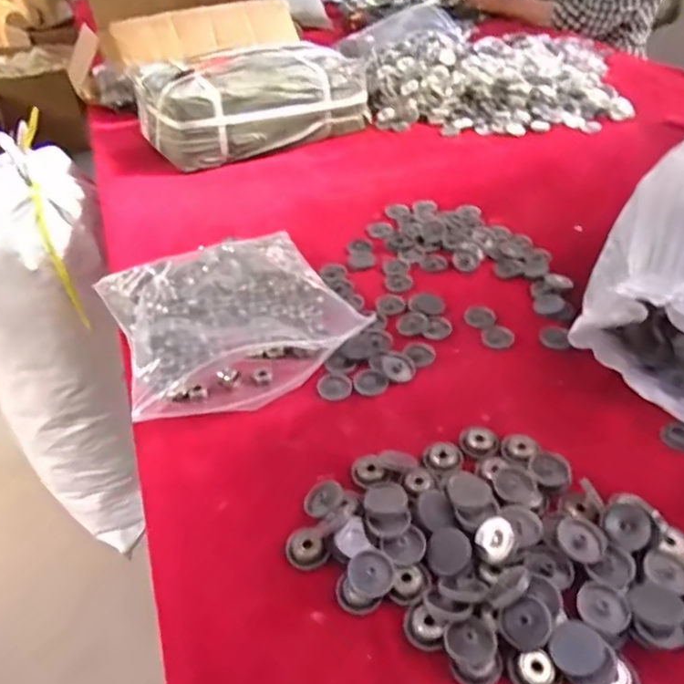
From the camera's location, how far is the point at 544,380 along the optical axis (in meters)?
0.605

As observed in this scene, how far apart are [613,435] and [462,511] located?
180 millimetres

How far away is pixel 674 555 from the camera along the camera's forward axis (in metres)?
0.435

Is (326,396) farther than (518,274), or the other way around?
(518,274)

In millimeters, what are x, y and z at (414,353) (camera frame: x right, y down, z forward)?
(78, 12, 634)

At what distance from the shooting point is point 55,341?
106.6cm

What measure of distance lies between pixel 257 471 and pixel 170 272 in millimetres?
295

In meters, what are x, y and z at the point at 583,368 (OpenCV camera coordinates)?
(0.242, 0.027, 0.597)

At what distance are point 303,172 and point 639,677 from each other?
0.852 metres

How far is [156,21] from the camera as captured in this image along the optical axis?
3.946 ft

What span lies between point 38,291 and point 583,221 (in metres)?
0.880

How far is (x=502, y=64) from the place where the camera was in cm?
124.1

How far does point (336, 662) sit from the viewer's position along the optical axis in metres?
0.391

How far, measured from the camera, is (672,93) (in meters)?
1.378

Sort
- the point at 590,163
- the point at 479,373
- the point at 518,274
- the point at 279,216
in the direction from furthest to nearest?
the point at 590,163
the point at 279,216
the point at 518,274
the point at 479,373

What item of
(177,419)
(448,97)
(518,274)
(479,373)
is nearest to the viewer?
(177,419)

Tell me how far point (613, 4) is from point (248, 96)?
4.621 feet

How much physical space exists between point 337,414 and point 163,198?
521 mm

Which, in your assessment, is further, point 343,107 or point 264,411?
point 343,107

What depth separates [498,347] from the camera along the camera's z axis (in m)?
0.642

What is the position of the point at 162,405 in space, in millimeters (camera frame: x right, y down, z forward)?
(-164, 58, 541)

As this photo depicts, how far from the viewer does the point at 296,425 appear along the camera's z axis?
1.821 ft

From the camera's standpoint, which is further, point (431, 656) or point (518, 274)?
point (518, 274)
